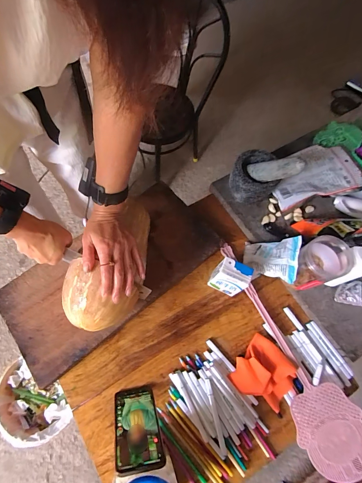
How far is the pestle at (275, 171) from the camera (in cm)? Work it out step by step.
Edge pixels: (247, 173), (305, 163)
Actual size ≈ 12.7 cm
Apparent size = √((305 - 247)² + (173 - 163)²) = 59 px
Focal length ≈ 270 px
Depth = focal length × actual size / apparent size = 270 × 12.7 / 59 = 58.1 cm
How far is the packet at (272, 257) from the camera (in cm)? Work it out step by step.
Edge pixels: (243, 260), (298, 260)
Actual size ≈ 12.5 cm
Apparent size = 298 - 243 = 55 px
Depth = focal length × actual size / apparent size = 270 × 12.5 / 55 = 61.4 cm
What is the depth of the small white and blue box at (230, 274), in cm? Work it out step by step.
Edge pixels: (214, 269), (248, 286)
Actual size ≈ 8.5 cm
Apparent size = √((248 - 214)² + (286 - 269)²) = 38 px
Depth = focal length × actual size / apparent size = 270 × 8.5 / 38 = 60.4 cm
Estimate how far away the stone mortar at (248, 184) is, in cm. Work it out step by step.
Edge pixels: (253, 149), (253, 202)
Actual size ≈ 13.1 cm
Apparent size = 202 - 149 = 53 px
Depth = focal length × actual size / apparent size = 270 × 13.1 / 53 = 66.7 cm
